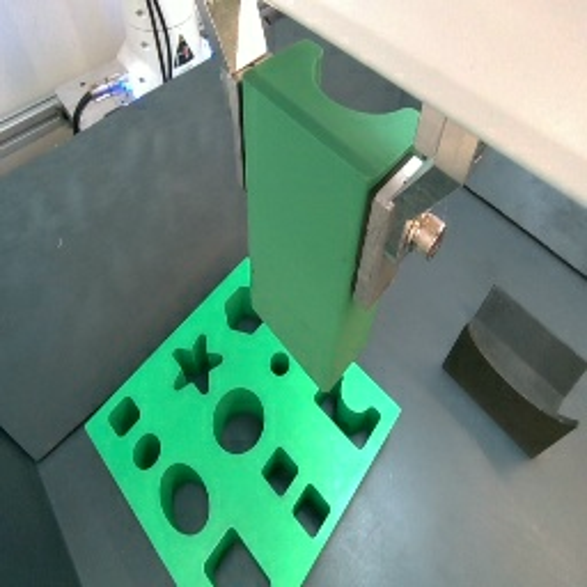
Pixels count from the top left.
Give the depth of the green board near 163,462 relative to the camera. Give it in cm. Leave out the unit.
34.4
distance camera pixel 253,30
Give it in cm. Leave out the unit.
13.7
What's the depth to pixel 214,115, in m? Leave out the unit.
0.449
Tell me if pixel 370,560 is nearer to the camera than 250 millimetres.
no
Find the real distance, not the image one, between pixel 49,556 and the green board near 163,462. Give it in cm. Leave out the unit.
11.5
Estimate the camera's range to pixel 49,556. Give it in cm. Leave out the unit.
32.3
